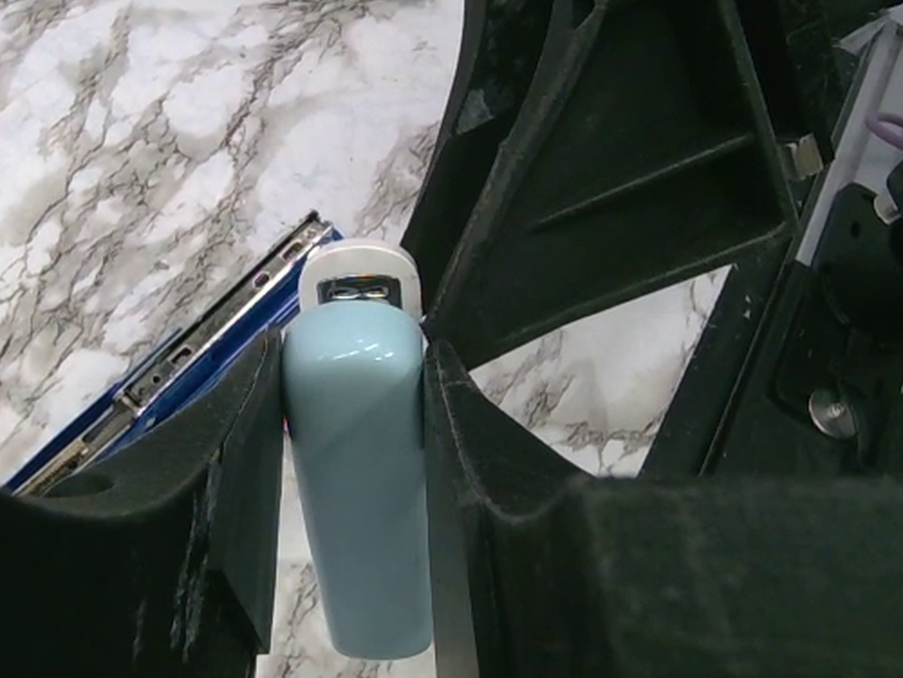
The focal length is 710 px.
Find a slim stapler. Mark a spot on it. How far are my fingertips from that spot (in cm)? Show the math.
Where the fingertips would meet: pixel (359, 356), depth ~ 14.9 cm
Slim stapler: pixel (354, 548), depth ~ 15.4 cm
Ahead = object depth - fingertip depth = 15.4 - 14.9 = 0.5 cm
Right of the fingertips ~ -0.1 cm
Down from the fingertips ~ 4.3 cm
Total distance = sqrt(ahead**2 + right**2 + down**2) = sqrt(0.5**2 + (-0.1)**2 + 4.3**2) = 4.3 cm
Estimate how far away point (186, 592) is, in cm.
6.3
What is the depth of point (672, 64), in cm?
14.7
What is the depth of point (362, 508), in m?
0.147
